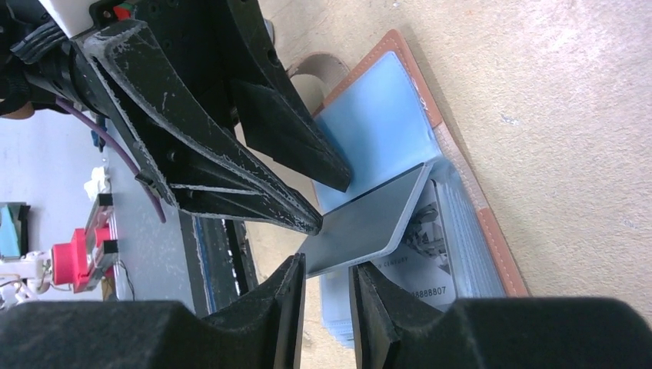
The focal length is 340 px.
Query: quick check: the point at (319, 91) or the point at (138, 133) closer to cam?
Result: the point at (138, 133)
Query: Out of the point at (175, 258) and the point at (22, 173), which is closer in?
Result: The point at (175, 258), it seems.
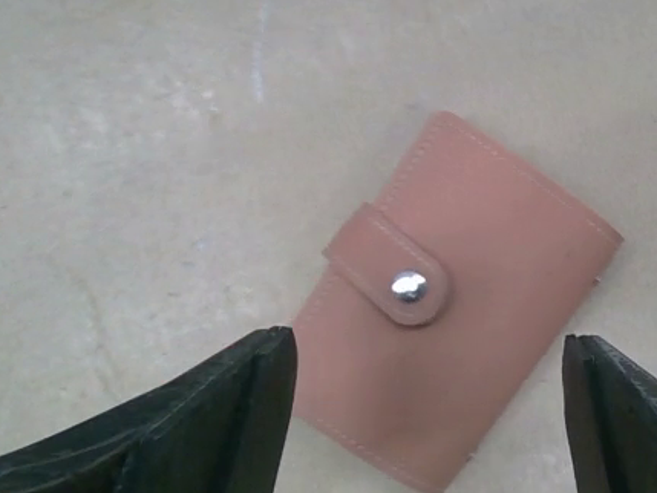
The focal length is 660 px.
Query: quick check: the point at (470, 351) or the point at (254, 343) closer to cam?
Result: the point at (254, 343)
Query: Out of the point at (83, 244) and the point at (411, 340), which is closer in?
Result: The point at (411, 340), it seems.
